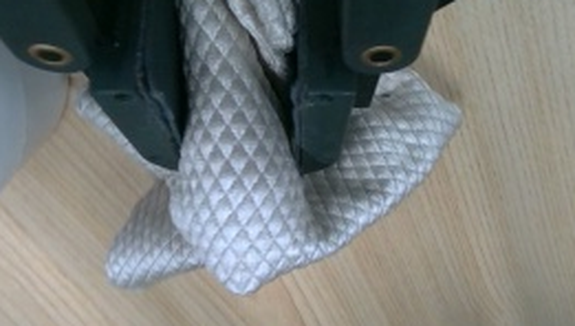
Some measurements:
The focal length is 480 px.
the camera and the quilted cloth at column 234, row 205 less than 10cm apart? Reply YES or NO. YES
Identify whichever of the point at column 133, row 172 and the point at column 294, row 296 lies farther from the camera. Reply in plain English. It's the point at column 294, row 296.
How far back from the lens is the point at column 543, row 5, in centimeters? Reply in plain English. Somewhere near 11.4cm.
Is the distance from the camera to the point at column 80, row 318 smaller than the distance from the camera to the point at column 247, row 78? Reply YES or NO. NO
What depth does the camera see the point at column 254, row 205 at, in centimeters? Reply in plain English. Its depth is about 8.0cm.
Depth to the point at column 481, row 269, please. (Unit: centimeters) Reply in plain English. 15.9cm, roughly.
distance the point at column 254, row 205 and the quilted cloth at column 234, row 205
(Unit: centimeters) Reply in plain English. They're about 0.3cm apart.
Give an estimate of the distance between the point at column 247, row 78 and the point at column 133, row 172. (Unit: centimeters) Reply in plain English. That's roughly 7.6cm.
